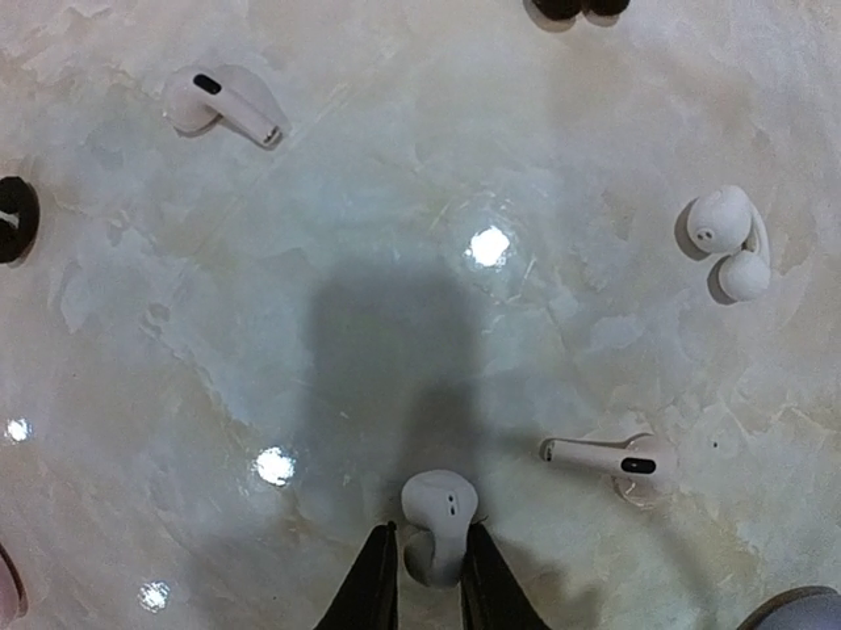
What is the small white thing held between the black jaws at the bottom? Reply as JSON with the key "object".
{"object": "earbud"}

Where is the spot at pixel column 729, row 243 relative to my fingertips, in my own frame? No need to be exact.
Right by 7 cm, up by 7 cm and forward by 2 cm.

The stemmed earbud at pixel column 224, row 103 - up or down from the tool axis in the wrist image?
Up.

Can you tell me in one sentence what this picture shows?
Several white earbuds are spread over a glossy, pale marbled surface, with black gripper fingers around one of them and a few other items partly visible at the edges.

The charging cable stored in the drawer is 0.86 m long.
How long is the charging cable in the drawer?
0.86 m

How far left or right should I steer the arm to line up with the stemmed earbud at pixel column 224, row 103? No need to be exact.
Left by 5 cm.

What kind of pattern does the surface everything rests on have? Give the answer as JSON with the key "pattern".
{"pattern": "marbled"}

Find the gripper displacement, left-right and up-down in the camera view, that aligns it with the plain white earbud at pixel column 440, row 502. No need to be exact.
Right by 0 cm and up by 1 cm.

